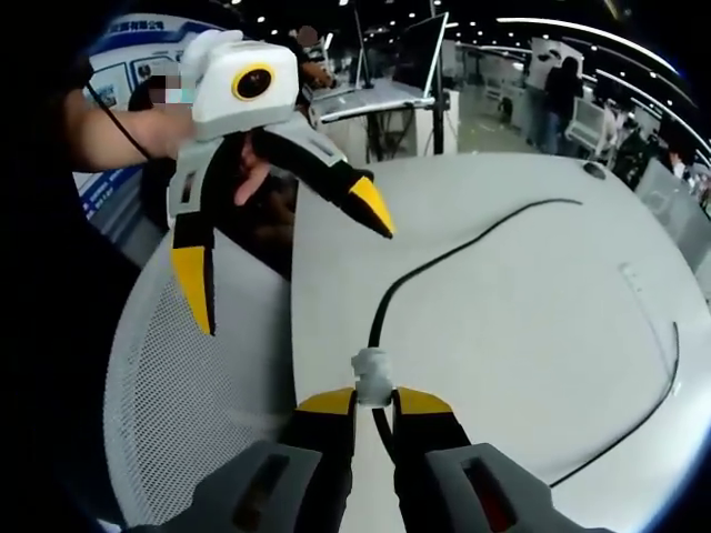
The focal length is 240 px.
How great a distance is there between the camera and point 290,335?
0.302 meters

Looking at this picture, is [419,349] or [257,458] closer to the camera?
[257,458]

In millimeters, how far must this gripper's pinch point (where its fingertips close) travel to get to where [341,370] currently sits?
122

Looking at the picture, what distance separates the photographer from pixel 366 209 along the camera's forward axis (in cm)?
16.9

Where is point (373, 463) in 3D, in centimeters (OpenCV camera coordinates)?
(0.8, 17.6, 17.0)

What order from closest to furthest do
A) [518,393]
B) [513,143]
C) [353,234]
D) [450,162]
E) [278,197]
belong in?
[518,393], [353,234], [450,162], [278,197], [513,143]

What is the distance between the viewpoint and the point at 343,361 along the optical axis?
0.243 meters

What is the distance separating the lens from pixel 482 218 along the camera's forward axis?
35.9 centimetres

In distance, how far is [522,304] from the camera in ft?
0.822

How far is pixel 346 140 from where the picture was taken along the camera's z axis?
60.15 inches

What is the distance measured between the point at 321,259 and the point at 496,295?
0.249m

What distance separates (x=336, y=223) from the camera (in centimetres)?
39.2

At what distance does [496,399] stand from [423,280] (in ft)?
0.561

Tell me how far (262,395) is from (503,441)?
0.265 m

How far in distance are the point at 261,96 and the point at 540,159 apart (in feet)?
2.527

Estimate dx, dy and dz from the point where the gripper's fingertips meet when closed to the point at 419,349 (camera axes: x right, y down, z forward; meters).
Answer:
(0.054, 0.017, 0.115)

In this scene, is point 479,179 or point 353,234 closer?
point 353,234

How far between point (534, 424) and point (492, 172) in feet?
1.678

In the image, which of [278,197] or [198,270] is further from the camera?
[278,197]

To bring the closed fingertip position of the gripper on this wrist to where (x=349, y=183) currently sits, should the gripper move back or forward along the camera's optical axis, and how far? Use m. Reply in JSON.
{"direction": "forward", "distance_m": 0.037}

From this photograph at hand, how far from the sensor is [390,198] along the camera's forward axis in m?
0.421

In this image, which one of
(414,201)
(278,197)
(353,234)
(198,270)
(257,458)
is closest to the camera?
(257,458)

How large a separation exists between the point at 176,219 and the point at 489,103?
4735 mm

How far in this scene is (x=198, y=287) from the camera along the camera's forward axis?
100 mm

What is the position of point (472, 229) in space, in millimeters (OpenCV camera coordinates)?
(171, -75, 345)

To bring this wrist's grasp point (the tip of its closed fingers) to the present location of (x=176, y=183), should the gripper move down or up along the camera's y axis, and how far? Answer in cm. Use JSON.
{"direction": "up", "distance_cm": 11.7}

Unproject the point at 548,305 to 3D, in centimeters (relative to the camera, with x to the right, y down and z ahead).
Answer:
(24.2, 3.9, 24.1)
